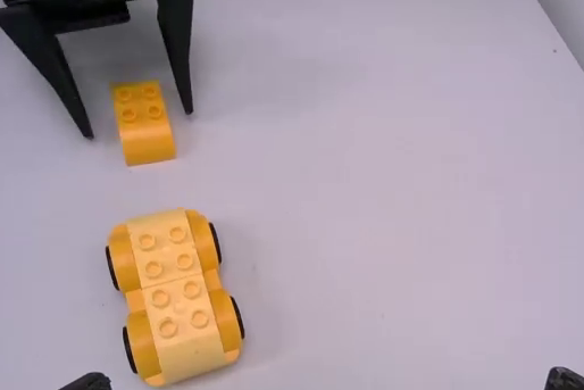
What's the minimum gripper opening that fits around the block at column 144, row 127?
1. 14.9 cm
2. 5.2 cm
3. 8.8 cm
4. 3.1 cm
4
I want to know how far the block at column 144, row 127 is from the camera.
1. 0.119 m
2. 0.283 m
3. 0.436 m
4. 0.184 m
2
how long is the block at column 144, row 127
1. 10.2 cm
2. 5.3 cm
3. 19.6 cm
2
